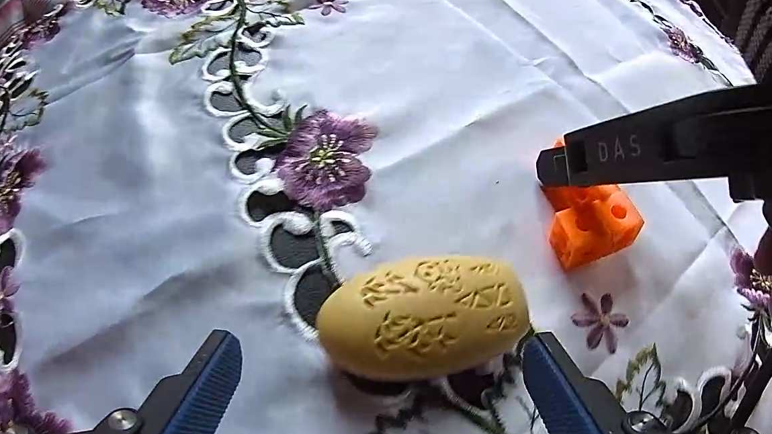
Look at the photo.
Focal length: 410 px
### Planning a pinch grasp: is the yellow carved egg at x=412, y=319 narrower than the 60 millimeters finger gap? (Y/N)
Y.

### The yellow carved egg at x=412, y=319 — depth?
129 millimeters.

